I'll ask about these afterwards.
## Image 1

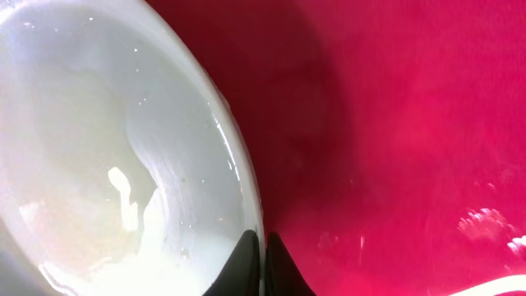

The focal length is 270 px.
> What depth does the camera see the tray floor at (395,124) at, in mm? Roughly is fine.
about 78 millimetres
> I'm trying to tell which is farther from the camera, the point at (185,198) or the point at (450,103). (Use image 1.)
the point at (185,198)
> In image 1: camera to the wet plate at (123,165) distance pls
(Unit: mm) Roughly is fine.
about 109 millimetres
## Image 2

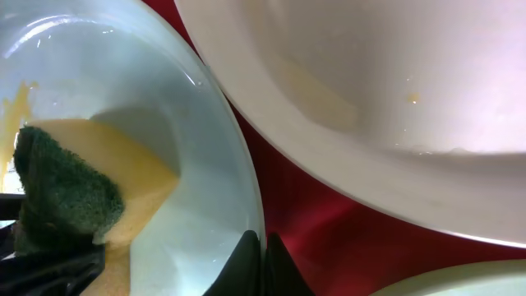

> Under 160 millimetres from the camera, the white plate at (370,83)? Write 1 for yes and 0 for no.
1
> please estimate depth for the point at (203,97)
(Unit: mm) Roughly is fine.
about 106 millimetres
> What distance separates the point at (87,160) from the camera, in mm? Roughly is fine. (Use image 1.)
about 112 millimetres
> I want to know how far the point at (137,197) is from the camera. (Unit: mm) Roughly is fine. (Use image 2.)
about 95 millimetres
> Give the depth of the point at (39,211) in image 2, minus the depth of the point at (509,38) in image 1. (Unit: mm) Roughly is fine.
32 millimetres
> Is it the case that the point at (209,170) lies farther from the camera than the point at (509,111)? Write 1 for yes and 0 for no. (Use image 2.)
1
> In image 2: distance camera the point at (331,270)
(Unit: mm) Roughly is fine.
about 102 millimetres
